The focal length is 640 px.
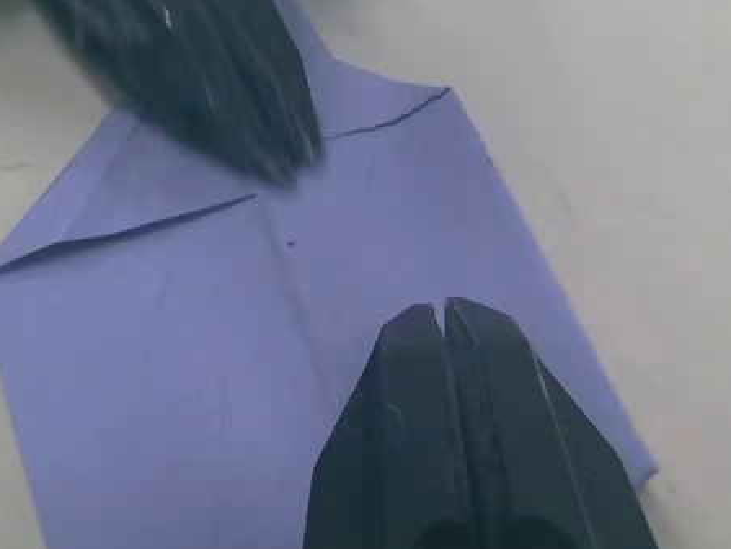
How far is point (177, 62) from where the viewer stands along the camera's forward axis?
110 millimetres

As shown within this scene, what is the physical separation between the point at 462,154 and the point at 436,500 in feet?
0.266

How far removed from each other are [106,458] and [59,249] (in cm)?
3.6

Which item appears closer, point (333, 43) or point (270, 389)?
point (270, 389)

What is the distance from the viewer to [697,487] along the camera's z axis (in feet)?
0.328

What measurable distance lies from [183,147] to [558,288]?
7.3 cm

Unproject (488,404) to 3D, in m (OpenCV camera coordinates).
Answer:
(0.013, 0.014, 0.069)

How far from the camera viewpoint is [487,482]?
63 millimetres

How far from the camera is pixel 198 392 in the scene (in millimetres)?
100

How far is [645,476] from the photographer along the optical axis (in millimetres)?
99

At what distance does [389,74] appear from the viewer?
0.136 meters

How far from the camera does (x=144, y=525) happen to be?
0.299 feet

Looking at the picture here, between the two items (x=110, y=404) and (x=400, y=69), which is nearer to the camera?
(x=110, y=404)

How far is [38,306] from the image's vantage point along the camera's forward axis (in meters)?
0.103

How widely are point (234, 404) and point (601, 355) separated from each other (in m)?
0.062

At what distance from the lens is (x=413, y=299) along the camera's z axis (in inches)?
4.25

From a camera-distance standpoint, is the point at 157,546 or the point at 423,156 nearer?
the point at 157,546

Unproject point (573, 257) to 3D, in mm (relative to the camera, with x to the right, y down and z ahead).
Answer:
(39, -3, 118)

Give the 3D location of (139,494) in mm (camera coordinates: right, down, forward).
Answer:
(-32, 31, 92)

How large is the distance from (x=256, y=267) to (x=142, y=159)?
0.030m

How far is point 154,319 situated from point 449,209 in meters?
0.055
